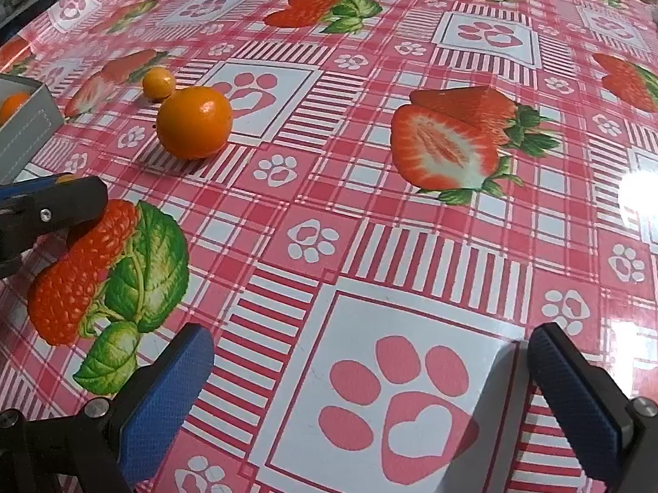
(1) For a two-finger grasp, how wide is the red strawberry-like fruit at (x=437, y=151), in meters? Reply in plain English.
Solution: The true width of the red strawberry-like fruit at (x=437, y=151) is 0.049 m.
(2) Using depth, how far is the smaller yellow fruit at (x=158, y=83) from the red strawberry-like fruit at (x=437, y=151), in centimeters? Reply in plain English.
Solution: The distance from the smaller yellow fruit at (x=158, y=83) to the red strawberry-like fruit at (x=437, y=151) is 16.5 cm.
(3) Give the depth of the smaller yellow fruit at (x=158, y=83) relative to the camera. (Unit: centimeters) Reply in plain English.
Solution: Seen from the camera, the smaller yellow fruit at (x=158, y=83) lies at a depth of 18.4 cm.
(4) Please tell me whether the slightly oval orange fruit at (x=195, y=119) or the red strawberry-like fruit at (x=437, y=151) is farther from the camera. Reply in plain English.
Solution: In terms of distance to the camera, between the slightly oval orange fruit at (x=195, y=119) and the red strawberry-like fruit at (x=437, y=151) the larger belongs to the red strawberry-like fruit.
